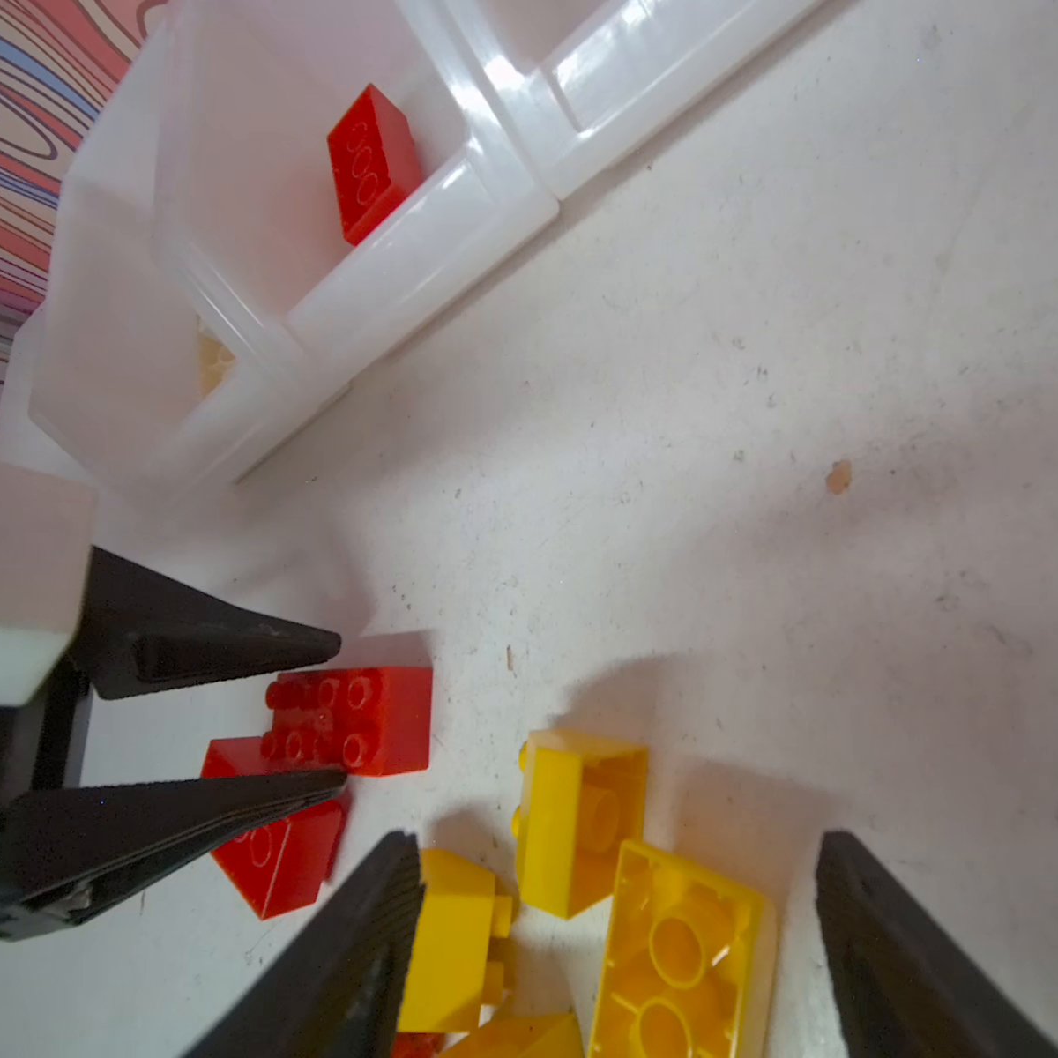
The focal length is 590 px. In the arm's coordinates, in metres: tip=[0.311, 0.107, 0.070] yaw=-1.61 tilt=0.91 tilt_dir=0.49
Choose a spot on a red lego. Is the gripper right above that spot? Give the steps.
Red lego: at (368, 166)
Spot straight below the gripper: (738, 812)
Error right in the picture ~ -0.129 m
Error up in the picture ~ 0.223 m
Picture right, in the arm's axes = (cos(yaw), sin(yaw)) = (cos(-1.61), sin(-1.61)) = (-0.039, -0.999)
Picture up, in the arm's axes = (-sin(yaw), cos(yaw)) = (0.999, -0.039)
Move = error right * picture right + error up * picture up = -0.129 * (-0.039, -0.999) + 0.223 * (0.999, -0.039) = (0.228, 0.120) m
Goal = tip + move = (0.311, 0.107) + (0.228, 0.120) = (0.539, 0.227) m
Length of the move = sqrt(0.228**2 + 0.120**2) = 0.258 m
Lined up (within 0.02 m)? 0.258 >= 0.02, so no
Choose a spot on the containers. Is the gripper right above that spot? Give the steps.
Containers: at (420, 265)
Spot straight below the gripper: (738, 812)
Error right in the picture ~ -0.082 m
Error up in the picture ~ 0.153 m
Picture right, in the arm's axes = (cos(yaw), sin(yaw)) = (cos(-1.61), sin(-1.61)) = (-0.039, -0.999)
Picture up, in the arm's axes = (-sin(yaw), cos(yaw)) = (0.999, -0.039)
Move = error right * picture right + error up * picture up = -0.082 * (-0.039, -0.999) + 0.153 * (0.999, -0.039) = (0.156, 0.076) m
Goal = tip + move = (0.311, 0.107) + (0.156, 0.076) = (0.467, 0.183) m
Length of the move = sqrt(0.156**2 + 0.076**2) = 0.174 m
Lined up (within 0.02 m)? 0.174 >= 0.02, so no
